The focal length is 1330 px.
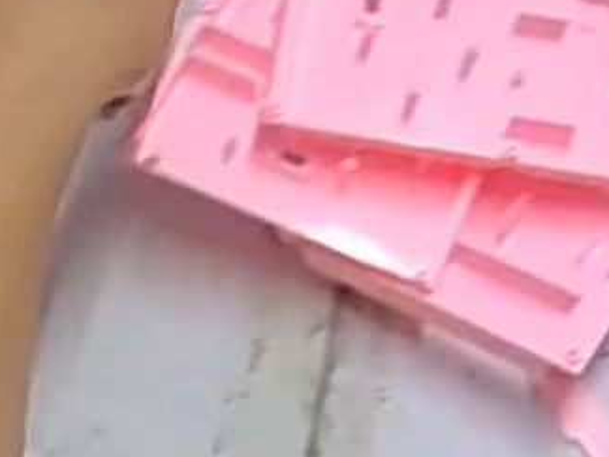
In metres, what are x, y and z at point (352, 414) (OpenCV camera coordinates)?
(0.018, 0.068, 0.491)

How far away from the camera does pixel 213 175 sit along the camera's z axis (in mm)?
499

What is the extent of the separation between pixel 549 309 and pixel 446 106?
8.9 centimetres

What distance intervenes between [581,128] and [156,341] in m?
0.181

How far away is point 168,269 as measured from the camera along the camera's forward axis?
0.528 m

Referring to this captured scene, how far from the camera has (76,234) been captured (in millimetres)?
541

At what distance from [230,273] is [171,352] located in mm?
41

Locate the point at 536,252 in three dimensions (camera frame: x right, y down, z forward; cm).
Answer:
(8.8, 0.9, 50.2)

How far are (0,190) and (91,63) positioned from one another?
0.058 m

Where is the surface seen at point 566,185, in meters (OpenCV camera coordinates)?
(0.101, -0.017, 0.508)

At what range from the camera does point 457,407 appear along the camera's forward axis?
0.490 metres

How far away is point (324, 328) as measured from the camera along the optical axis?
0.509 meters

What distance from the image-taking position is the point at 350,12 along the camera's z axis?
20.76 inches

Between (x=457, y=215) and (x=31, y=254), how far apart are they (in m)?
0.184

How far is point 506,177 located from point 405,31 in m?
0.073

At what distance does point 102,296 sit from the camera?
0.520 m

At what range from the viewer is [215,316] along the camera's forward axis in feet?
1.683

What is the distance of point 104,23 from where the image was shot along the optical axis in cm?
42.1
